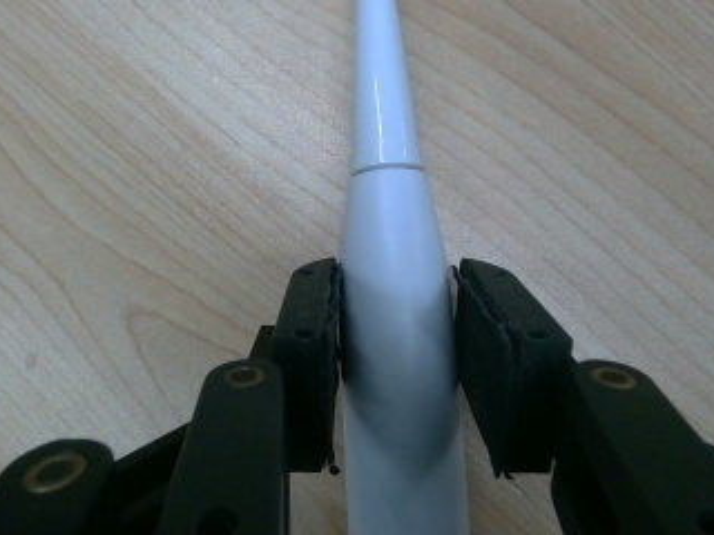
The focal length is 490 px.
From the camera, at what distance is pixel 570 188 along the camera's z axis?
0.12m

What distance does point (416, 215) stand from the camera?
90mm

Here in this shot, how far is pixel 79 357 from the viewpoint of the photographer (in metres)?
0.12

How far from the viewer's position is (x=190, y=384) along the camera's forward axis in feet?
0.38

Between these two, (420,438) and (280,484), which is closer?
(280,484)

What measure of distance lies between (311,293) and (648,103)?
0.308ft

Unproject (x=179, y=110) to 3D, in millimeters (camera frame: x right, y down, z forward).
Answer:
(-43, -38, 118)

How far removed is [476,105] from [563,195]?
30mm

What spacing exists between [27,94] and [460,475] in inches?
5.23

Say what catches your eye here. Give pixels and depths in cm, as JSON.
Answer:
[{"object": "toothbrush", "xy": [393, 277], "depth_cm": 8.8}]

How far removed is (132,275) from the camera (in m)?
0.12

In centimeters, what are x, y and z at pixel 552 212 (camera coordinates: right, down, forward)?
(4.6, -1.3, 11.4)

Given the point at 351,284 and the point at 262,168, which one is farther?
the point at 262,168

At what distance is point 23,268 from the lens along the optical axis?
117 mm

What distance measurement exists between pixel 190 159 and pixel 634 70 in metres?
0.11

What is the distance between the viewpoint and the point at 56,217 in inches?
4.61

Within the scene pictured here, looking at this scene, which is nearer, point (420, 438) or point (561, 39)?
point (420, 438)

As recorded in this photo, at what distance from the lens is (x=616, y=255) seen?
114 mm
